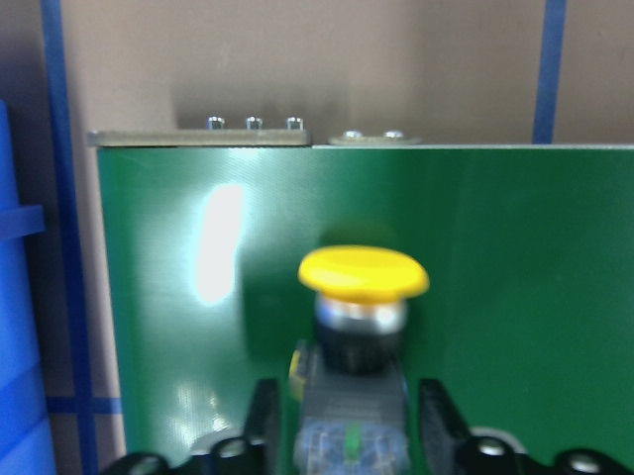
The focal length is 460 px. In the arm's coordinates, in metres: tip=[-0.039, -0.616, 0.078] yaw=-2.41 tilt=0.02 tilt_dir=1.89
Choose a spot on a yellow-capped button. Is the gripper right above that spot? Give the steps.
Yellow-capped button: pixel (358, 274)
Where the gripper would land: (355, 403)
Gap right in the image ≈ 0.002 m
Gap up in the image ≈ 0.045 m
Image right, in the arm's axes = (cos(yaw), sin(yaw)) = (cos(-2.41), sin(-2.41)) = (-0.744, -0.668)
Image up, in the arm's axes = (-sin(yaw), cos(yaw)) = (0.668, -0.744)
Move = gap right × image right + gap up × image up = 0.002 × (-0.744, -0.668) + 0.045 × (0.668, -0.744) = (0.029, -0.035) m
Target = tip + move = (-0.039, -0.616) + (0.029, -0.035) = (-0.010, -0.651) m
Length of the move = √(0.029² + (-0.035)²) = 0.045 m
Lined up (within 0.02 m)? 0.045 ≥ 0.02, so no
